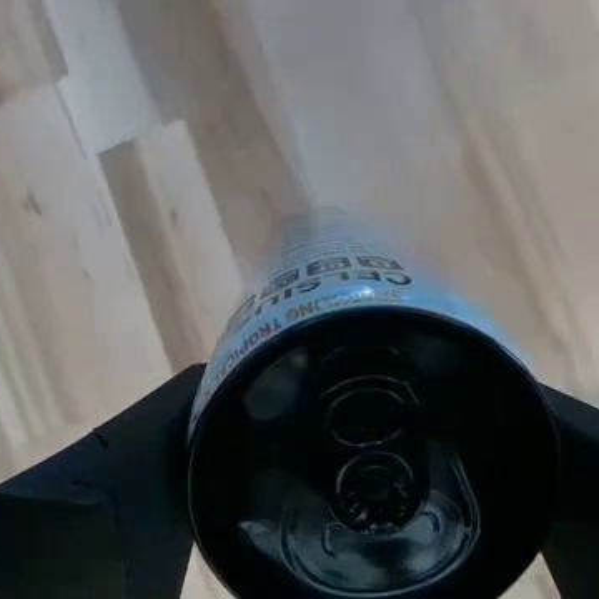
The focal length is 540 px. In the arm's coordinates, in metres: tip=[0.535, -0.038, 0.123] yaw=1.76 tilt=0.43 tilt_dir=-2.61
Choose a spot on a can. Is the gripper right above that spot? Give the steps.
Can: at (376, 446)
Spot straight below the gripper: (368, 391)
Gap right in the image ≈ 0.003 m
Gap up in the image ≈ -0.004 m
Image right, in the arm's axes = (cos(yaw), sin(yaw)) = (cos(1.76), sin(1.76)) = (-0.188, 0.982)
Image up, in the arm's axes = (-sin(yaw), cos(yaw)) = (-0.982, -0.188)
Move = gap right * image right + gap up * image up = 0.003 * (-0.188, 0.982) + (-0.004) * (-0.982, -0.188) = (0.003, 0.004) m
Target = tip + move = (0.535, -0.038) + (0.003, 0.004) = (0.538, -0.034) m
Distance to move = sqrt(0.003^2 + 0.004^2) = 0.005 m
Lined up (within 0.02 m)? 0.005 < 0.02, so yes
